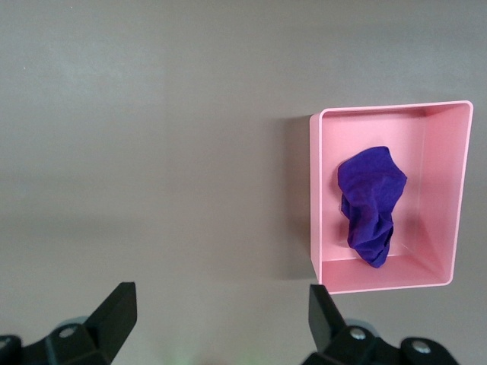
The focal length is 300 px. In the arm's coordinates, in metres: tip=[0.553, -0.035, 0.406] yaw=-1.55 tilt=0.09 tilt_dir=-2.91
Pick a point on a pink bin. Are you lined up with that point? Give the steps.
Pink bin: pixel (316, 198)
Spot straight below the gripper: (233, 171)
Offset right in the picture: about 0.146 m
Offset up in the picture: about -0.042 m
Picture right, in the arm's axes = (cos(yaw), sin(yaw)) = (cos(-1.55), sin(-1.55)) = (0.021, -1.000)
Picture up, in the arm's axes = (-sin(yaw), cos(yaw)) = (1.000, 0.021)
Move = offset right * picture right + offset up * picture up = 0.146 * (0.021, -1.000) + (-0.042) * (1.000, 0.021) = (-0.039, -0.147) m
New position = tip + move = (0.553, -0.035) + (-0.039, -0.147) = (0.514, -0.182) m
Distance to move = sqrt((-0.039)^2 + (-0.147)^2) = 0.152 m
Lined up (within 0.02 m)? 0.152 >= 0.02, so no
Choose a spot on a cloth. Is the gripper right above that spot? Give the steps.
Cloth: pixel (370, 202)
Spot straight below the gripper: (233, 171)
Offset right in the picture: about 0.245 m
Offset up in the picture: about -0.051 m
Picture right, in the arm's axes = (cos(yaw), sin(yaw)) = (cos(-1.55), sin(-1.55)) = (0.021, -1.000)
Picture up, in the arm's axes = (-sin(yaw), cos(yaw)) = (1.000, 0.021)
Move = offset right * picture right + offset up * picture up = 0.245 * (0.021, -1.000) + (-0.051) * (1.000, 0.021) = (-0.046, -0.246) m
New position = tip + move = (0.553, -0.035) + (-0.046, -0.246) = (0.507, -0.281) m
Distance to move = sqrt((-0.046)^2 + (-0.246)^2) = 0.250 m
Lined up (within 0.02 m)? 0.250 >= 0.02, so no
